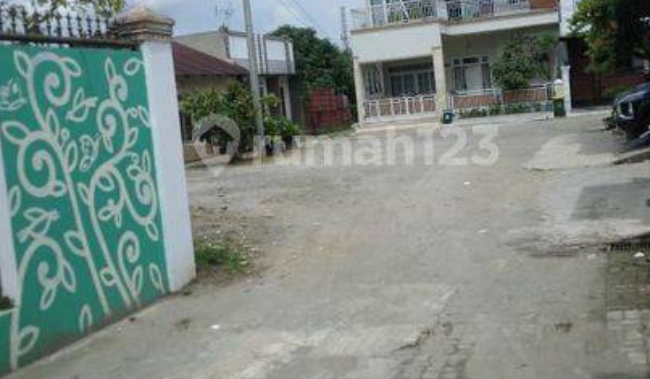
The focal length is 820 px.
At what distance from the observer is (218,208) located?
1160 cm

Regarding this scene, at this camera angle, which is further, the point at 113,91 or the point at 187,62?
the point at 187,62

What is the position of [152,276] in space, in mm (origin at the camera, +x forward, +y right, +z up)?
(7177, -1492, -749)

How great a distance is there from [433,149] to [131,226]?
11.5 metres

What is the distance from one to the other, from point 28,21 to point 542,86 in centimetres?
2389

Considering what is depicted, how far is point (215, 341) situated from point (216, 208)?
574cm

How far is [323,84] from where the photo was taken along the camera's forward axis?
3675 cm

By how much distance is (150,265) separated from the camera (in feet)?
23.5

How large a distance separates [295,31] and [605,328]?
117 feet

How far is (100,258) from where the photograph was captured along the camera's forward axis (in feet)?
21.3

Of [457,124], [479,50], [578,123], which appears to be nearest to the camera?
[578,123]

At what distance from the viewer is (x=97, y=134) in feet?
21.4

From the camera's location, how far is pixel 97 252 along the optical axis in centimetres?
645

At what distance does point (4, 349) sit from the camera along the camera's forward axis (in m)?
5.52

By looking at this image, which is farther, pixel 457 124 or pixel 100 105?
pixel 457 124

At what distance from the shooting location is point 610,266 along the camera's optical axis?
271 inches

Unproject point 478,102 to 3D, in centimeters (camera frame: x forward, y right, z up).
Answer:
(2887, 545, 310)

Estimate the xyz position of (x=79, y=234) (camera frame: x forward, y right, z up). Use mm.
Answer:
(6255, -1850, -337)

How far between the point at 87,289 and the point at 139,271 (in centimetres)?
72

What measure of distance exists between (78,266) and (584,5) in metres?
13.7

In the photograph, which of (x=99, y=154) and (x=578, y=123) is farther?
(x=578, y=123)

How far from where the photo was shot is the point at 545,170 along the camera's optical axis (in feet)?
42.0

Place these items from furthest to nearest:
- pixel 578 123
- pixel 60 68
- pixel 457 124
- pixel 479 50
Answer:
1. pixel 479 50
2. pixel 457 124
3. pixel 578 123
4. pixel 60 68
